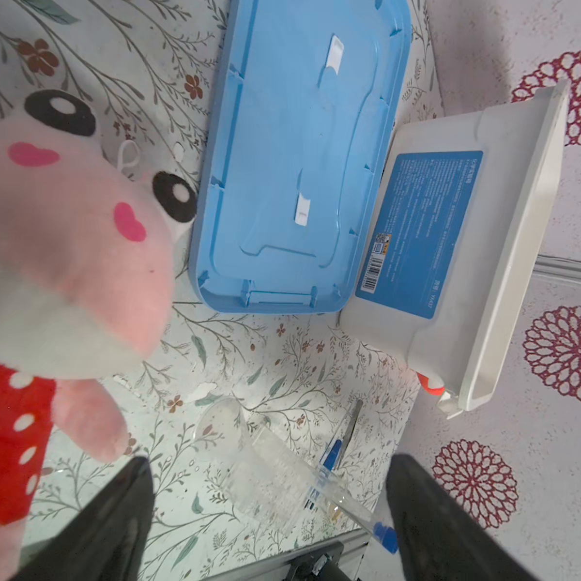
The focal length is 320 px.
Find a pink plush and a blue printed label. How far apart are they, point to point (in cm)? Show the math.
Pink plush: at (29, 245), depth ~ 11.2 cm
Blue printed label: at (430, 186), depth ~ 38.5 cm
Gap in the image plane ~ 28.7 cm
Depth gap = 38.5 - 11.2 = 27.3 cm
Distance = sqrt(gap in the image plane**2 + depth gap**2) = sqrt(28.7**2 + 27.3**2) = 39.6 cm
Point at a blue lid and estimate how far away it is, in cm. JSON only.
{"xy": [310, 73], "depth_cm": 29.4}
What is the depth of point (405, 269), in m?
0.387
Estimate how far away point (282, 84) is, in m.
0.273
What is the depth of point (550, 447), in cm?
72.0
